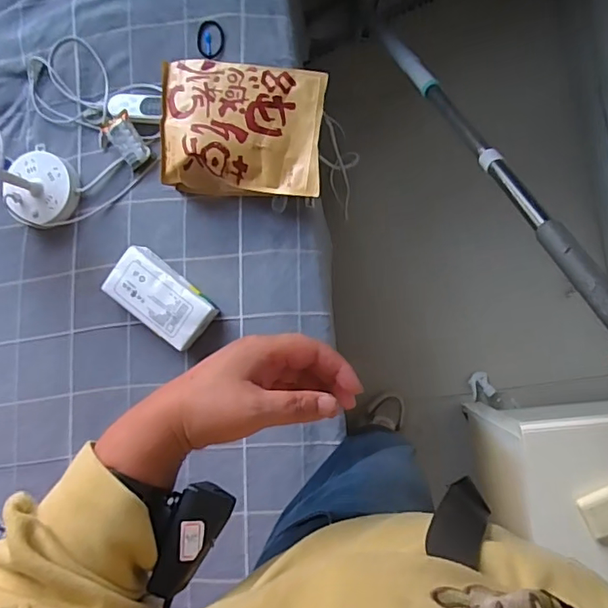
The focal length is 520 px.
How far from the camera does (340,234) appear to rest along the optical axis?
59.35 inches

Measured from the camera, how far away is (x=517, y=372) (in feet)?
4.06

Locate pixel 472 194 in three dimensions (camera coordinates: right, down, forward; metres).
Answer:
(0.416, -0.270, 1.285)

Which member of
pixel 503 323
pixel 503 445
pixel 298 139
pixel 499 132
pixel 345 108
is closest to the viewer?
pixel 298 139

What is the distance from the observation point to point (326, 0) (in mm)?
1270

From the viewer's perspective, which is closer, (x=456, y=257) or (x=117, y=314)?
(x=117, y=314)

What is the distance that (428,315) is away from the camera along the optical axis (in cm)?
139.9

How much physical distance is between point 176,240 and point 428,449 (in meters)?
0.79

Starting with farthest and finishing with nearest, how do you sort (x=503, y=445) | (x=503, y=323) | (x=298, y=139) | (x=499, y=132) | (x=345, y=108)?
(x=499, y=132), (x=345, y=108), (x=503, y=323), (x=503, y=445), (x=298, y=139)

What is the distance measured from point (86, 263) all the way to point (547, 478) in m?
0.84

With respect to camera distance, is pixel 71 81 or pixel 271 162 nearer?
pixel 271 162

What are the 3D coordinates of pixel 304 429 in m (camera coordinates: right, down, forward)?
(0.000, 0.202, 0.843)

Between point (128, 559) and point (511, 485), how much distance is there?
29.05 inches

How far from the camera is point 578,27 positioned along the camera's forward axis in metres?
1.16

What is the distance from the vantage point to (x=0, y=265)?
3.141 ft

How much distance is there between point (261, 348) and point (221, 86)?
59.3 centimetres

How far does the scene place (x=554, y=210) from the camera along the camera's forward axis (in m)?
1.53

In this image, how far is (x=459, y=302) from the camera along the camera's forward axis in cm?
132.5

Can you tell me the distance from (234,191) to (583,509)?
73.9 centimetres

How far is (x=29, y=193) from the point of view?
927 millimetres

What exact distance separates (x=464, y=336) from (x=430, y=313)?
126mm

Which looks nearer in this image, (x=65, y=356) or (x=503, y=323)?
(x=65, y=356)

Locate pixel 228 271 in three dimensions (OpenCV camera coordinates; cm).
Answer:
(-12.9, -5.6, 89.2)
